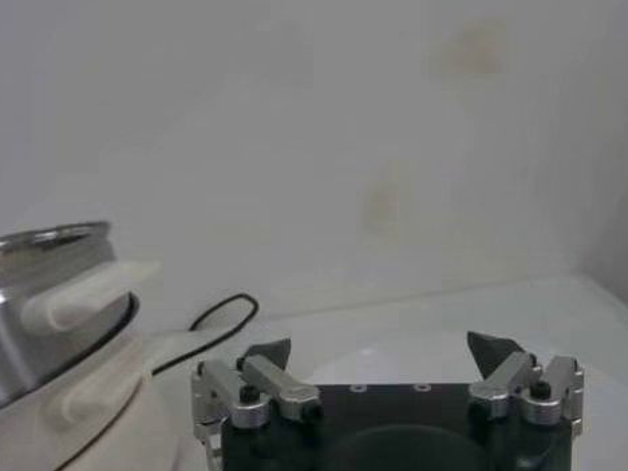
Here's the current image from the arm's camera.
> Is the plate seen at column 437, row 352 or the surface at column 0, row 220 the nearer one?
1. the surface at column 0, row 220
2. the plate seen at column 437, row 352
2. the plate seen at column 437, row 352
